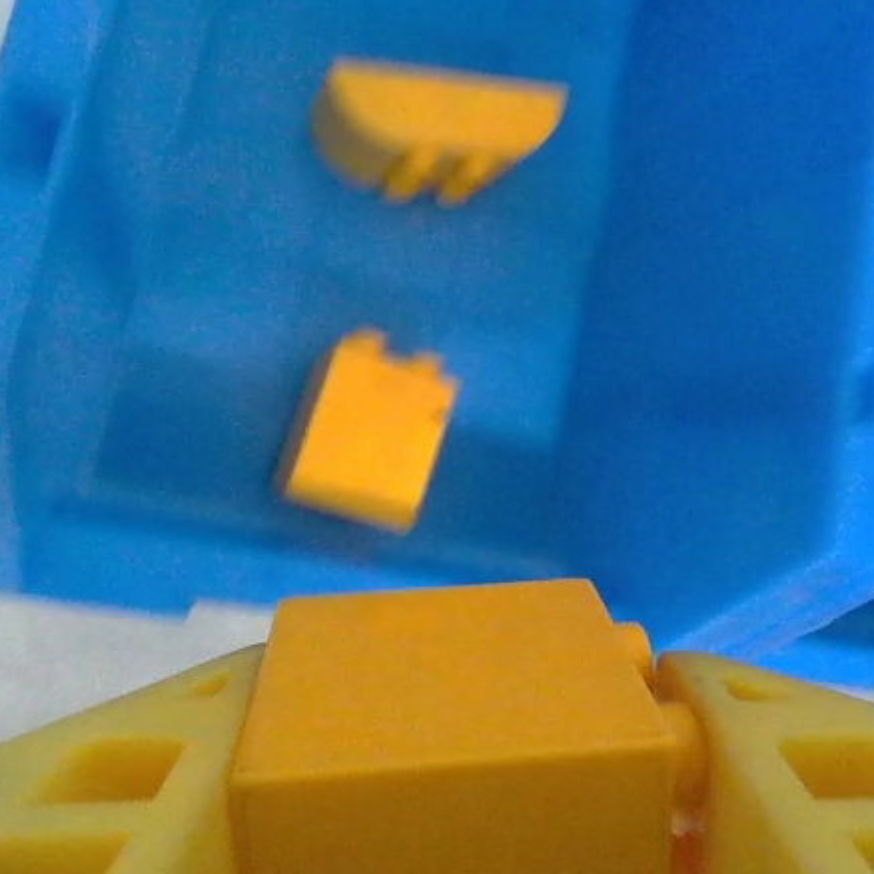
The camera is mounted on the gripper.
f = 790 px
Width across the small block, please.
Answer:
roughly 0.03 metres
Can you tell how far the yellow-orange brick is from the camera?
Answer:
roughly 0.07 metres
